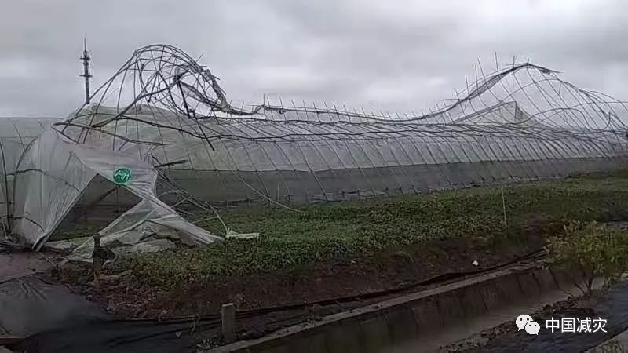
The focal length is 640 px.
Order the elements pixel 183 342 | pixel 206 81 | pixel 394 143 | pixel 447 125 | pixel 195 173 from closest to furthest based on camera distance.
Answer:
pixel 183 342, pixel 206 81, pixel 195 173, pixel 394 143, pixel 447 125

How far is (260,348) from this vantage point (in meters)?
6.53

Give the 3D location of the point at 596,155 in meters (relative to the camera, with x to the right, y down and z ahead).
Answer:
(12.25, -0.90, 27.77)

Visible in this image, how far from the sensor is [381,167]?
19891 millimetres

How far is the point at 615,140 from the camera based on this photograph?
30.4 metres

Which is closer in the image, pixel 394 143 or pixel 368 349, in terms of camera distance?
pixel 368 349

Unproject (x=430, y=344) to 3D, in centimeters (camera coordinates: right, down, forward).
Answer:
(135, 195, 740)

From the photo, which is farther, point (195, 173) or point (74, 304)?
point (195, 173)

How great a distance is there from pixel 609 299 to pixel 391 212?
6.11 meters

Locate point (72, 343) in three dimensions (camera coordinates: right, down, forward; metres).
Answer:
(-2.53, 1.75, 6.71)

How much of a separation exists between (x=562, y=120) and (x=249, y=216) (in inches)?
809

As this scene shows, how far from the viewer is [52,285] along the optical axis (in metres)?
8.77

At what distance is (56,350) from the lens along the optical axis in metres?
6.59

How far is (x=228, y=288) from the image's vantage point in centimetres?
781

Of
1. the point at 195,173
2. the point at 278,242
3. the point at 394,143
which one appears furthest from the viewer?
the point at 394,143

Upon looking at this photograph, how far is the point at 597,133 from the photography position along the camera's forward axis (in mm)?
29750

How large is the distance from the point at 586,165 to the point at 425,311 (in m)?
21.0

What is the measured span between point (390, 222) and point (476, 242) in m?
2.00

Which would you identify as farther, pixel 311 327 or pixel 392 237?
pixel 392 237

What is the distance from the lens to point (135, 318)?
286 inches

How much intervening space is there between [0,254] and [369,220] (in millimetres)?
7138

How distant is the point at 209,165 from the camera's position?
1638cm

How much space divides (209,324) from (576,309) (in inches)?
173
